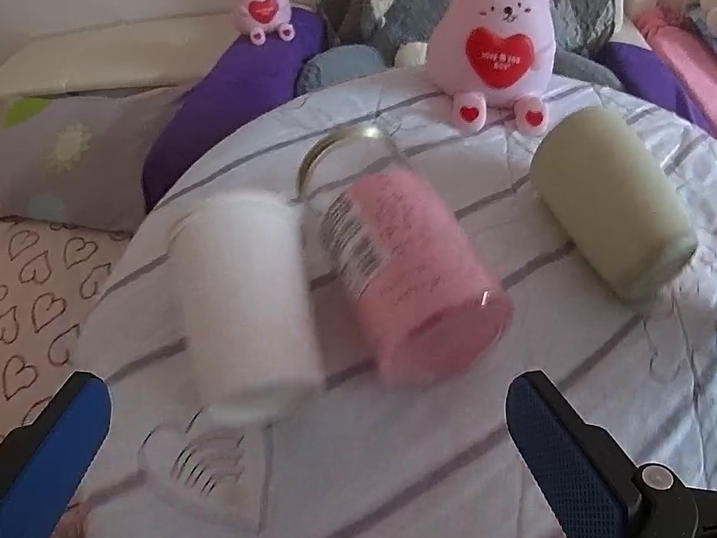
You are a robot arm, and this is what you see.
- If you number the objects in this photo along a horizontal line so that the pink jar gets a larger number than the white cup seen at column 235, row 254, do you start counting from the right or left?
- Left
- A tool is carried from the white cup straight over to the pink jar. Does it head right or left in the picture?
- Right
- To push the pink rabbit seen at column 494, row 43 off the nearer of the photo's left and right edges, which side of it do I poke, right or left?
- Left
- If pixel rows were numbered from the bottom of the photo upward, which of the pink jar or the pink rabbit would sit on a higher-numbered row?
- The pink rabbit
- Turn the image a quarter turn counterclockwise. Which of the white cup or the pink rabbit would then be further left?
- The pink rabbit
- Someone says the pink rabbit is nearer to the camera than the pink jar. Are they right?
- No
